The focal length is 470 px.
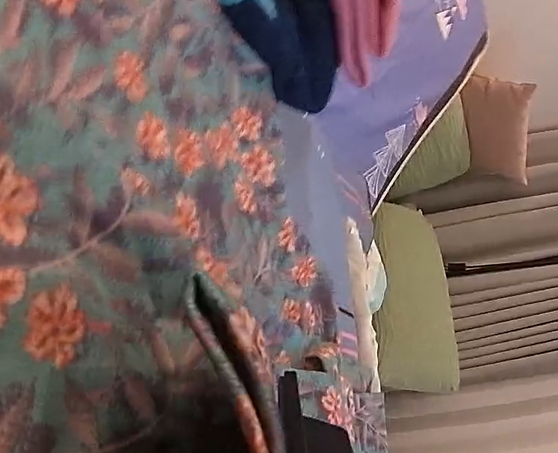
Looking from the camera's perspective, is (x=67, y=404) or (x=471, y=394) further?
(x=471, y=394)

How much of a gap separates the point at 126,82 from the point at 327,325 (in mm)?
201

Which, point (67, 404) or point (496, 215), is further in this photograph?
point (496, 215)

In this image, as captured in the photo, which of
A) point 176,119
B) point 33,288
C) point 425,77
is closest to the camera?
point 33,288

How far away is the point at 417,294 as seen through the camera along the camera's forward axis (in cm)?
118.0

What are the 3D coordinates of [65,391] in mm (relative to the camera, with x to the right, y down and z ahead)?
(-48, 36, 92)

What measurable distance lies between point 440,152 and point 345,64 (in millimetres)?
1166

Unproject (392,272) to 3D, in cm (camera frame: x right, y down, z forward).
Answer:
(29.6, 11.5, 119.1)

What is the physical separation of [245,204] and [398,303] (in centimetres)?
99.4

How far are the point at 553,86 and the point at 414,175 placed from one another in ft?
2.14

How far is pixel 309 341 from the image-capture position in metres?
0.26

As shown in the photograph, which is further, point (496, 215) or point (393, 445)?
point (496, 215)

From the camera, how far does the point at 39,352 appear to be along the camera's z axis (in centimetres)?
8.7

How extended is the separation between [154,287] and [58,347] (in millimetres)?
44

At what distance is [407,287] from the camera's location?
1.18m

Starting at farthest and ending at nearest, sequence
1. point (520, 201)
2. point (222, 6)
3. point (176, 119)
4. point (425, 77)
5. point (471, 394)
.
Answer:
point (520, 201), point (471, 394), point (425, 77), point (222, 6), point (176, 119)

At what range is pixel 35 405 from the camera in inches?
3.24

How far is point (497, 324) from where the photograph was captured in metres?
1.28

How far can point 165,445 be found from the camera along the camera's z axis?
4.75 inches

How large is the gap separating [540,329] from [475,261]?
12.87 inches

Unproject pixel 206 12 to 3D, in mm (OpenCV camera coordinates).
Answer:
(-33, -100, 201)

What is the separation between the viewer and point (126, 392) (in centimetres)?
11.2

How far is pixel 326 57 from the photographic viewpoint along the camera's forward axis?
264 millimetres
